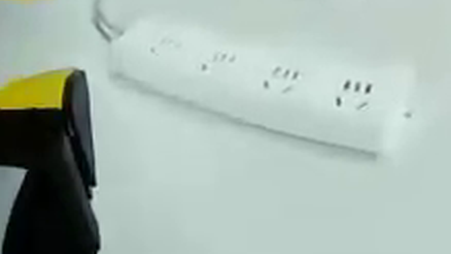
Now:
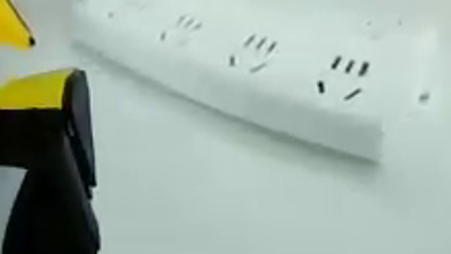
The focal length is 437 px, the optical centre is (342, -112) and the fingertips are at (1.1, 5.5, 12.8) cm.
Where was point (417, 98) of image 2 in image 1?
[401, 114]
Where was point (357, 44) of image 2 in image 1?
[349, 70]
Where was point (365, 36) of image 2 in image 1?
[356, 66]
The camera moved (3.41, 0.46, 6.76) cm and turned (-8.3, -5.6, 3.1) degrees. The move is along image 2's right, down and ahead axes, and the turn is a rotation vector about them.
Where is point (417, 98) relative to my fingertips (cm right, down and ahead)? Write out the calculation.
In image 1: (401, 114)
Lens distortion: too large to triangulate
Depth by eye ≈ 18.9 cm
Right of the camera ≈ 3.6 cm
Down from the camera ≈ 9.9 cm
Offset = (right, down, depth) - fingertips = (3.6, 9.9, 18.9) - (1.1, 5.5, 12.8) = (2.5, 4.4, 6.1) cm
If I closed now, would that point be between the fingertips? no
